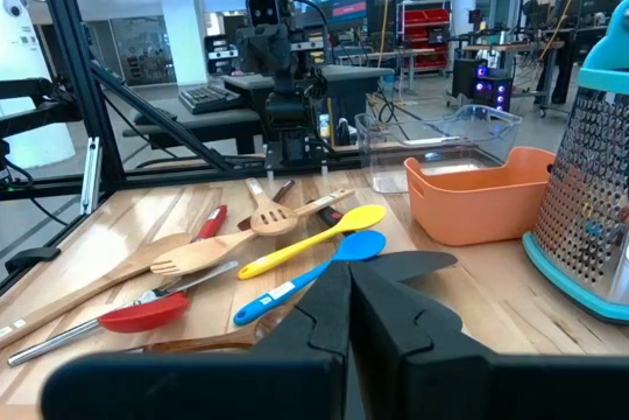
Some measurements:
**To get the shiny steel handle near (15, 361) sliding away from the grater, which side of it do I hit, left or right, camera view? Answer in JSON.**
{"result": "right"}

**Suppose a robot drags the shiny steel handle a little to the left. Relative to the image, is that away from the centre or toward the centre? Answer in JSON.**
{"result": "away from the centre"}

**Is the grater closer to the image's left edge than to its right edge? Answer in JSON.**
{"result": "no"}

